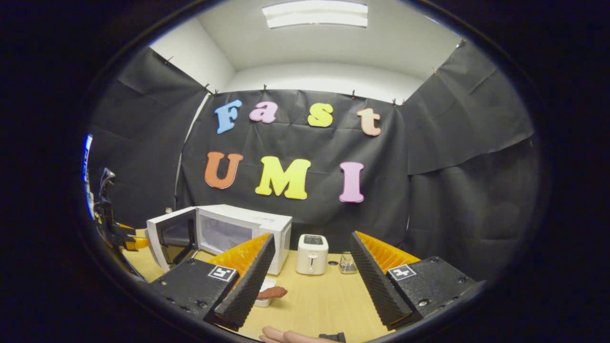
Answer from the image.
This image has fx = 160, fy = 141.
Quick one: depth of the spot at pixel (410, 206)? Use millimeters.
About 940 millimeters.

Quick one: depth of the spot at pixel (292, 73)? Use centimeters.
About 155.9 centimeters.

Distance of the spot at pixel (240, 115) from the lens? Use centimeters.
About 117.1 centimeters.

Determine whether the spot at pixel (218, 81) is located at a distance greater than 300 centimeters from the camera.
Nope.

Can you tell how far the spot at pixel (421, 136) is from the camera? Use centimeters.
About 87.1 centimeters.

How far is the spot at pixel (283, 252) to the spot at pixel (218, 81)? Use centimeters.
About 232.9 centimeters.

